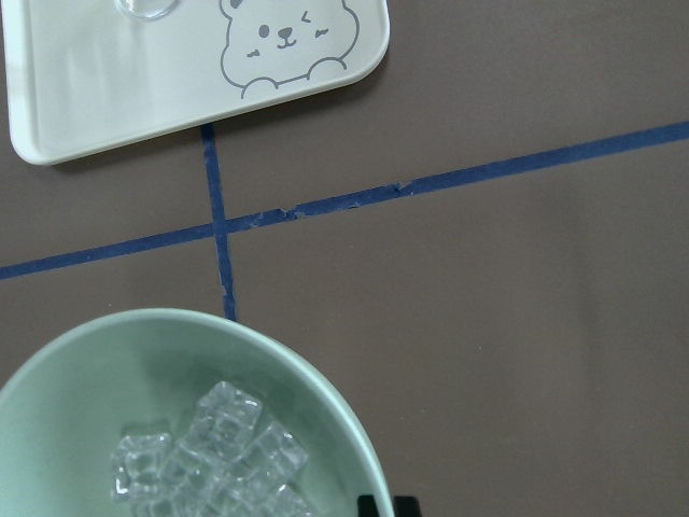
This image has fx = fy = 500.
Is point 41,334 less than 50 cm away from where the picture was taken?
yes
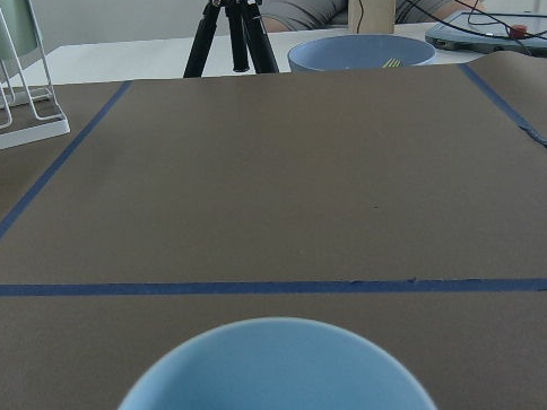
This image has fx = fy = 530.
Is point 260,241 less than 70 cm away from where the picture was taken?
yes
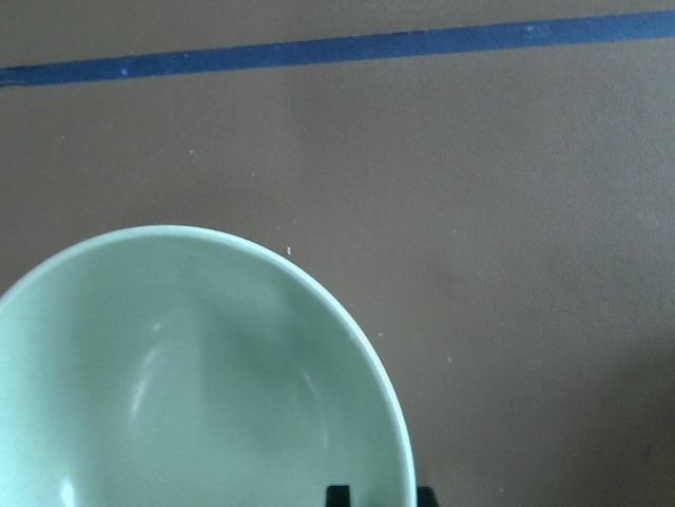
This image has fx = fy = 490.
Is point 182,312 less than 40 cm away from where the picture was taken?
yes
